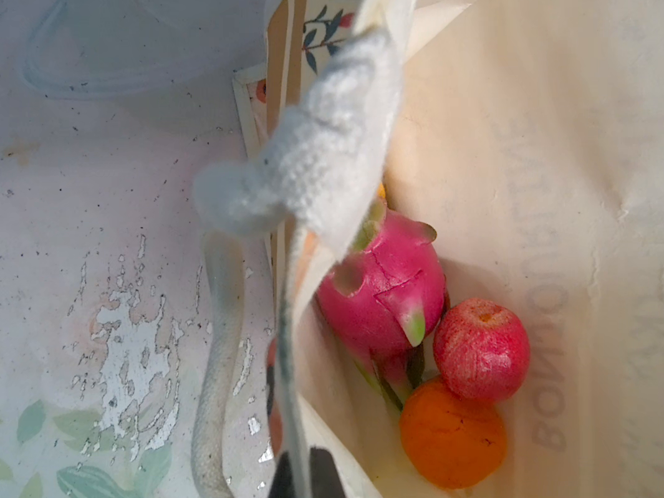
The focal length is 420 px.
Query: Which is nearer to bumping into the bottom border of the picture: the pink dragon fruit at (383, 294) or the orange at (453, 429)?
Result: the orange
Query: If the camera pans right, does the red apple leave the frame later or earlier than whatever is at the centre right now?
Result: later
